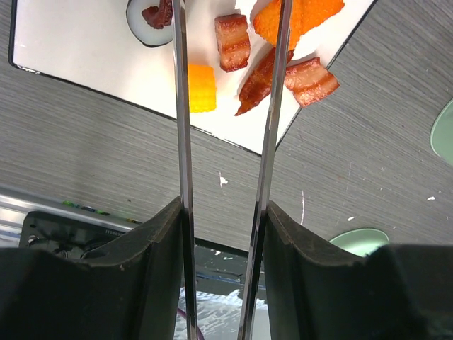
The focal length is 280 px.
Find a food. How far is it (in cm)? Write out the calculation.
Location: (233, 42)
Edge pixels: (217, 45), (249, 40)
Apparent size = sqrt((249 - 217)^2 + (45 - 40)^2) = 32 px
Real size: about 2.2 cm
Distance = focal length * real size / apparent size = 280 * 2.2 / 32 = 19.2 cm
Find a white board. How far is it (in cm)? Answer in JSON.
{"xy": [79, 42], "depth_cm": 18.6}
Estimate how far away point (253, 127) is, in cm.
24.0
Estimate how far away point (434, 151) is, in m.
0.307
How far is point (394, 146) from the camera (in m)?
0.298
